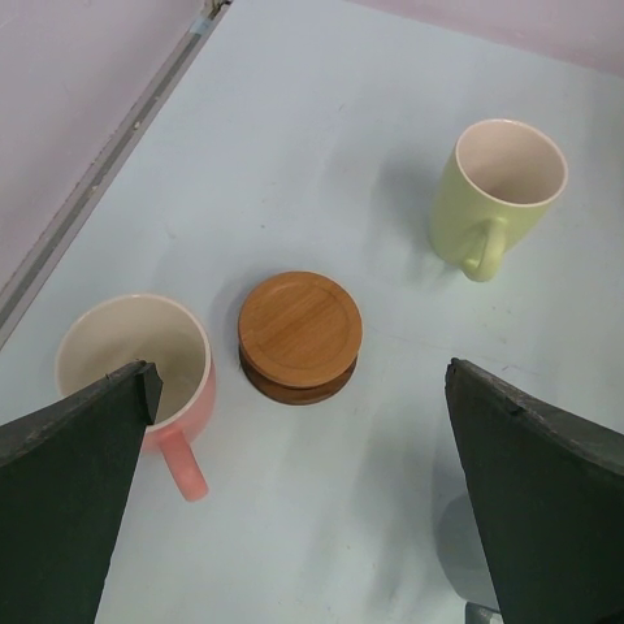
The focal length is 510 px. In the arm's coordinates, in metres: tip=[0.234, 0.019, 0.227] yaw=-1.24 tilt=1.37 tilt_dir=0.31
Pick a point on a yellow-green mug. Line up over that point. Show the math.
Yellow-green mug: pixel (508, 182)
Going straight down, the gripper lands at: (283, 494)
Gap right in the image ≈ 0.176 m
Gap up in the image ≈ 0.227 m
Image right, in the arm's axes = (cos(yaw), sin(yaw)) = (cos(-1.24), sin(-1.24)) = (0.325, -0.946)
Image up, in the arm's axes = (-sin(yaw), cos(yaw)) = (0.946, 0.325)
Move = gap right · image right + gap up · image up = 0.176 · (0.325, -0.946) + 0.227 · (0.946, 0.325) = (0.272, -0.093) m
New position = tip + move = (0.234, 0.019) + (0.272, -0.093) = (0.506, -0.074) m
Length of the move = √(0.272² + (-0.093)²) = 0.287 m
Lined up before moving (within 0.02 m)? 0.287 ≥ 0.02, so no
